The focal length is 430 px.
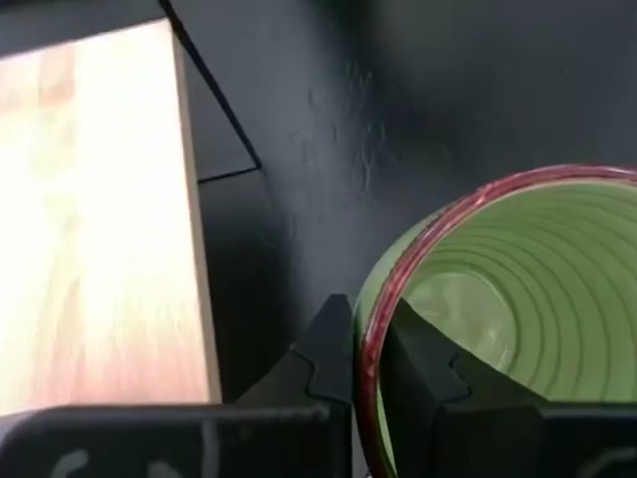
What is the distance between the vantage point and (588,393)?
0.12 meters

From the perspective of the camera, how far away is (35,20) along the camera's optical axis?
0.41 meters

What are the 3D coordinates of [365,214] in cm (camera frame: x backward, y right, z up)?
(-32.1, 3.5, 1.8)

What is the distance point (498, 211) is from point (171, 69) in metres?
0.16

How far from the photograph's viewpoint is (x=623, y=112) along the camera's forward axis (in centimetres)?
31.1

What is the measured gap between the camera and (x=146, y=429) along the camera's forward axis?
1.38 inches

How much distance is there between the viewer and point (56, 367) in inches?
6.95

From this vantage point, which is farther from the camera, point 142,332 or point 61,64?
point 61,64

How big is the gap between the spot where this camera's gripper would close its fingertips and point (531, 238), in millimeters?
53

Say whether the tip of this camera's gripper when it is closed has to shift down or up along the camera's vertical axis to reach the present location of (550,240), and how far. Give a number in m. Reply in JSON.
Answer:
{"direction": "up", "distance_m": 0.020}

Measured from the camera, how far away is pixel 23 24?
408mm

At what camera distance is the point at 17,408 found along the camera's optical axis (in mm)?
175

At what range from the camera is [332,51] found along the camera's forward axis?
356 mm

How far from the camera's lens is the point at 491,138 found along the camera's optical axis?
12.64 inches

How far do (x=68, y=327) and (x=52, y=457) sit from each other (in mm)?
167

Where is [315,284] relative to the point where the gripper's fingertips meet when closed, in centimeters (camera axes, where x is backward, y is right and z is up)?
(-20.5, -1.4, -1.3)

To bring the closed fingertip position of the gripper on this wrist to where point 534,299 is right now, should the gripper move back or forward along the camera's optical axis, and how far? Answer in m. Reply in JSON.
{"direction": "forward", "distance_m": 0.026}

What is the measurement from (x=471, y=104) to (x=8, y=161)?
0.30 meters

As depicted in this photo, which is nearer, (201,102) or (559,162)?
(559,162)

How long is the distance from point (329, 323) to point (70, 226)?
154 mm

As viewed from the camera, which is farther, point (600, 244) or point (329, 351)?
point (600, 244)

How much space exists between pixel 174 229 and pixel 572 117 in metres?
0.30

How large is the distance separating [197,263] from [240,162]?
18.0cm

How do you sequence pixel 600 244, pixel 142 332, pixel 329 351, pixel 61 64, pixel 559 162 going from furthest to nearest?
pixel 559 162 > pixel 61 64 > pixel 142 332 > pixel 600 244 > pixel 329 351

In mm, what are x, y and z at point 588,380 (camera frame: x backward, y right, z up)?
(-124, 80, -42)

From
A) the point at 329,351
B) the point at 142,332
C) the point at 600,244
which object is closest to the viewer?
the point at 329,351

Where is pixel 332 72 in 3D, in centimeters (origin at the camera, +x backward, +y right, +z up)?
(-35.2, 1.1, 13.6)
